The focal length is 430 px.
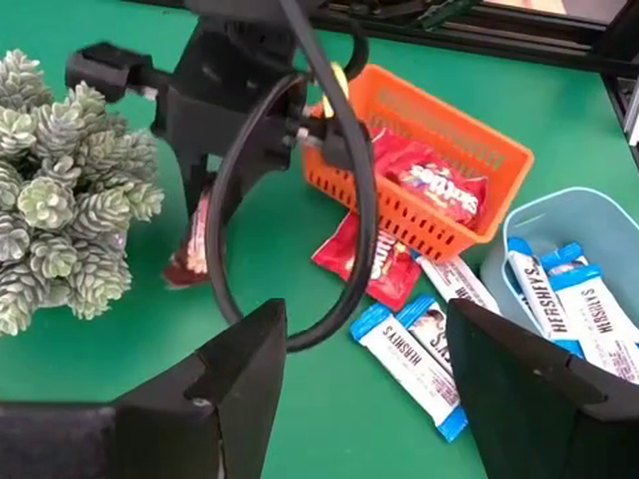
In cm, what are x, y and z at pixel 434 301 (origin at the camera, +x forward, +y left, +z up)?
(31.1, -8.2, -4.5)

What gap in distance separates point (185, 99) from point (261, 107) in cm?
3.5

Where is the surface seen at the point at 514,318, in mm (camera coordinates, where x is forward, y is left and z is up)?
(294, -133, -54)

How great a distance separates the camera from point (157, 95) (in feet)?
0.792

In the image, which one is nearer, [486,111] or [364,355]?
[364,355]

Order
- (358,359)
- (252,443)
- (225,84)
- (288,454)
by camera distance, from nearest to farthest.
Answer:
(252,443) → (225,84) → (288,454) → (358,359)

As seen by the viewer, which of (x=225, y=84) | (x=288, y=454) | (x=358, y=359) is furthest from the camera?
(x=358, y=359)

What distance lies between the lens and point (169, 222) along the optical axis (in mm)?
320

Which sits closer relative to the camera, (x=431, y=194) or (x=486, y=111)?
(x=431, y=194)

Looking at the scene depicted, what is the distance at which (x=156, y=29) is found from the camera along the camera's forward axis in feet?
1.381

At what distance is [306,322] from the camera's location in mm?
296

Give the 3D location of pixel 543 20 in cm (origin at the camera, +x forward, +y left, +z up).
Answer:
(49.0, -25.3, 24.7)

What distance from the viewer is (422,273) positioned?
327 millimetres

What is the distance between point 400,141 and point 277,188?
104mm

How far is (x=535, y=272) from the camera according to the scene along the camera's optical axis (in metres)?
0.320

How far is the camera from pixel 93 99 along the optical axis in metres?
0.214

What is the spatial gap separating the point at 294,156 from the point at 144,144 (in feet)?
0.510

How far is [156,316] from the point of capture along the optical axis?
284 millimetres

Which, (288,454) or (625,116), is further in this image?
(625,116)

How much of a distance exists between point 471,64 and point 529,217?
226 mm

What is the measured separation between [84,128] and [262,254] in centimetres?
14.8

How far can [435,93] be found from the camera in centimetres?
43.0
